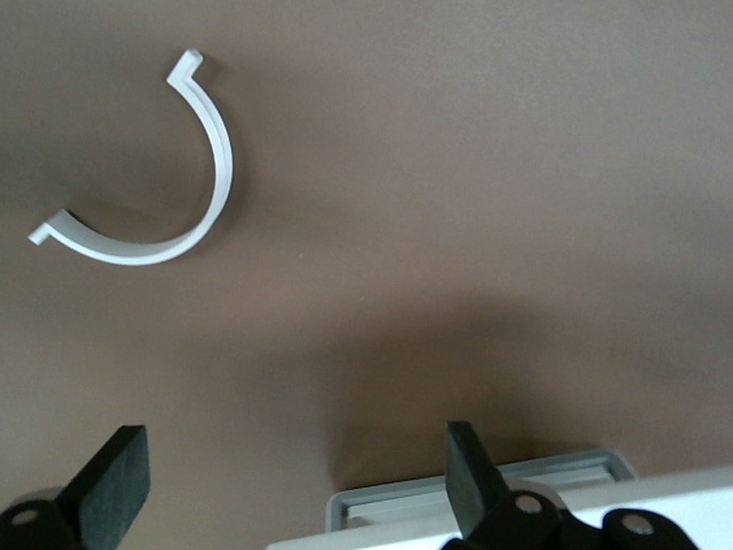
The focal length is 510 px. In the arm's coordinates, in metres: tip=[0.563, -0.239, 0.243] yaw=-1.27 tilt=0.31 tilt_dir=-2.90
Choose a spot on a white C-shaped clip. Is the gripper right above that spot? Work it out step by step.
White C-shaped clip: at (221, 167)
Spot straight below the gripper: (322, 200)
Error right in the picture: about -0.073 m
Error up in the picture: about 0.031 m
Picture right, in the arm's axes = (cos(yaw), sin(yaw)) = (cos(-1.27), sin(-1.27)) = (0.296, -0.955)
Picture up, in the arm's axes = (-sin(yaw), cos(yaw)) = (0.955, 0.296)
Move = error right * picture right + error up * picture up = -0.073 * (0.296, -0.955) + 0.031 * (0.955, 0.296) = (0.008, 0.079) m
New position = tip + move = (0.563, -0.239) + (0.008, 0.079) = (0.571, -0.160) m
Distance to move = sqrt(0.008^2 + 0.079^2) = 0.079 m
Lined up (within 0.02 m)? 0.079 >= 0.02, so no
